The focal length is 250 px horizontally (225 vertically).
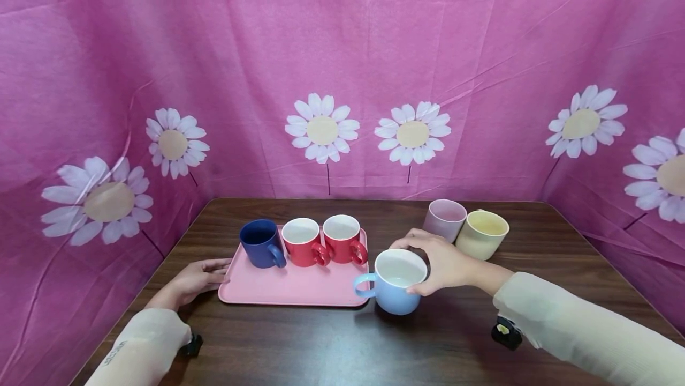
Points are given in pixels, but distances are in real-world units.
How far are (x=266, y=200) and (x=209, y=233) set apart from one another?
0.611 feet

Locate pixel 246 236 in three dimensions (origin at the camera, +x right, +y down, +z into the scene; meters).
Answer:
(-0.189, 0.098, 0.512)

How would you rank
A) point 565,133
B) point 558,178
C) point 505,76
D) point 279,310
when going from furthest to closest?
point 558,178, point 565,133, point 505,76, point 279,310

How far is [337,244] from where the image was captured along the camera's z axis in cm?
52.5

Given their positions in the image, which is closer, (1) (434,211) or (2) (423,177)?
(1) (434,211)

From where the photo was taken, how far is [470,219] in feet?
1.74

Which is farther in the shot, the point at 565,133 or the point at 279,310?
the point at 565,133

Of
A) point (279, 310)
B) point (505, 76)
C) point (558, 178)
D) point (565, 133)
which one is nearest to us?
point (279, 310)

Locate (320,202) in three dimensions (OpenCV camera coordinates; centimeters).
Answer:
(-5.1, 3.2, 74.8)

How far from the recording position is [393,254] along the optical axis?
419mm

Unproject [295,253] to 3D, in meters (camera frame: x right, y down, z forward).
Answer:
(-0.089, 0.141, 0.523)

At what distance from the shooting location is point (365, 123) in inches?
24.44

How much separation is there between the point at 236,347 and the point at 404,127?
24.21 inches

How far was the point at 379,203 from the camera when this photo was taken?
2.434 feet

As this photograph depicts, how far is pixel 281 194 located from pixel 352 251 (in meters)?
0.32

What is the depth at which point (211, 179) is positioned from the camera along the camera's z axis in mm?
724

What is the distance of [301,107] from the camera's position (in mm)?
580

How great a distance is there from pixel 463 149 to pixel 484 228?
0.783 ft

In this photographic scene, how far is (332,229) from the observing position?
52.0cm

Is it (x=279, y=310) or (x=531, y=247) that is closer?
(x=279, y=310)

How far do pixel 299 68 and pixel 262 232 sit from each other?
39.6 cm

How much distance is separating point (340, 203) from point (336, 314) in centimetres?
35.2

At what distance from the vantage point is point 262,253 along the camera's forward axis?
51.5 cm
